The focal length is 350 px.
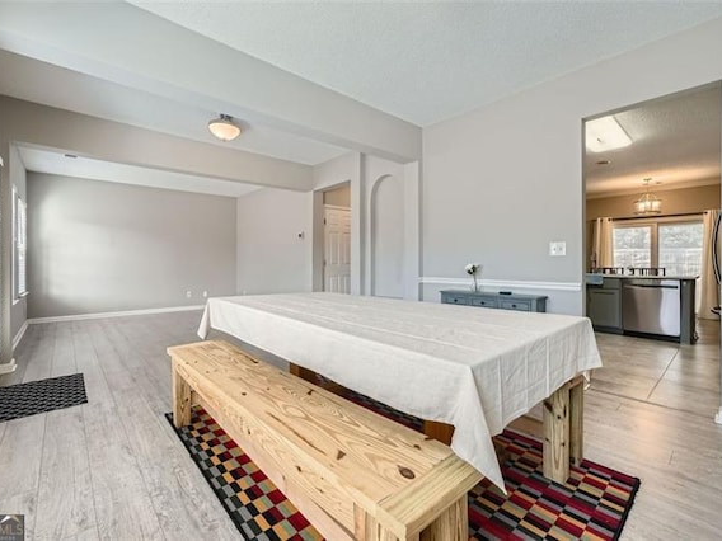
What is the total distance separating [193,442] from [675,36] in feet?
13.6

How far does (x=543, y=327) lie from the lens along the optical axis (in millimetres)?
1559

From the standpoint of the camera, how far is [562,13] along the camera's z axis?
2256mm

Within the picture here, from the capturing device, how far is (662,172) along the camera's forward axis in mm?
6027

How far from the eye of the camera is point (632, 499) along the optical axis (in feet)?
5.11

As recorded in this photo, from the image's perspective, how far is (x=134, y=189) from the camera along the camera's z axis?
6.80 metres

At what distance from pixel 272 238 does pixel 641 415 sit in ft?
19.8

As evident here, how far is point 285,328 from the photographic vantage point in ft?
5.64

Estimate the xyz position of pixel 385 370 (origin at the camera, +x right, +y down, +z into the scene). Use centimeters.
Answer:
(8, 34, 119)

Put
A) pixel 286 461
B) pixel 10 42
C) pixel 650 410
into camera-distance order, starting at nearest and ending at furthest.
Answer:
pixel 286 461 < pixel 10 42 < pixel 650 410

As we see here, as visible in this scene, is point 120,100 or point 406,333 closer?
point 406,333

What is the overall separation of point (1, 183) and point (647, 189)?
10.1 meters

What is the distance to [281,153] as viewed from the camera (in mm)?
4986

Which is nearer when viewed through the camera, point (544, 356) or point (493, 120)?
point (544, 356)

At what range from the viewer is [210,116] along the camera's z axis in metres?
3.70

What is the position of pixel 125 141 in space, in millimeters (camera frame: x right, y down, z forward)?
(-2643, -1442, 3844)

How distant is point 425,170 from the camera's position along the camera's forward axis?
164 inches

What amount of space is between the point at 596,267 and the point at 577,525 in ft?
26.3

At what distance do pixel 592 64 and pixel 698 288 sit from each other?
647cm

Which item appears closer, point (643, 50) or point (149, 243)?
point (643, 50)

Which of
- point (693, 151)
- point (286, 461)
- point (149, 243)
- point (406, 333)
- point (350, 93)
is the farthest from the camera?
point (149, 243)

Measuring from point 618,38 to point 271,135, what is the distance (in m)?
3.43

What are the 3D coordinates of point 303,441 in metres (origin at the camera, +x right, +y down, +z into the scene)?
(-0.19, 0.56, 1.14)
